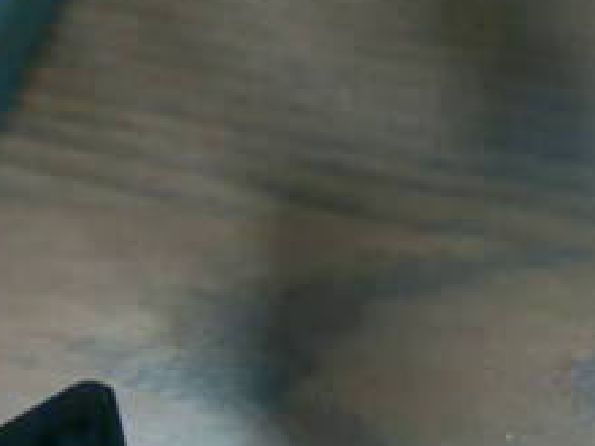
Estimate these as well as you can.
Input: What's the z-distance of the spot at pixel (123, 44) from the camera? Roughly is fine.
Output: 241mm
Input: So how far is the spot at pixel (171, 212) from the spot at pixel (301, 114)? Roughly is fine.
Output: 40mm
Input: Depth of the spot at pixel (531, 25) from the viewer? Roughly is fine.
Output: 231mm
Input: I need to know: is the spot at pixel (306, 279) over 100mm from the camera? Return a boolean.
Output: true
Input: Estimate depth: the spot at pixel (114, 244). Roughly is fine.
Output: 232mm
